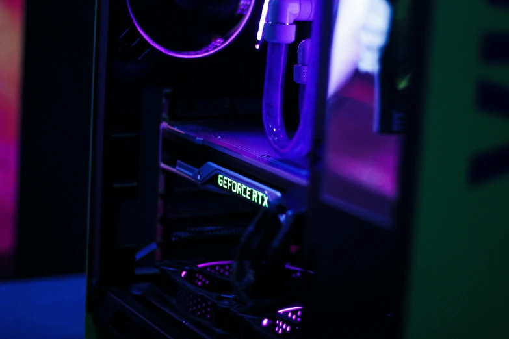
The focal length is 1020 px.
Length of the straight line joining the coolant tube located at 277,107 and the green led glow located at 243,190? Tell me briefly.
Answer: Approximately 0.075 meters.
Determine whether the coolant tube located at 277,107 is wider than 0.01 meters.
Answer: yes
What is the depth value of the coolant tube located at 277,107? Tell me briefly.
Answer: Roughly 0.838 meters from the viewpoint.
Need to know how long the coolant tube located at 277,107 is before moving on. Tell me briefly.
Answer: around 0.095 meters
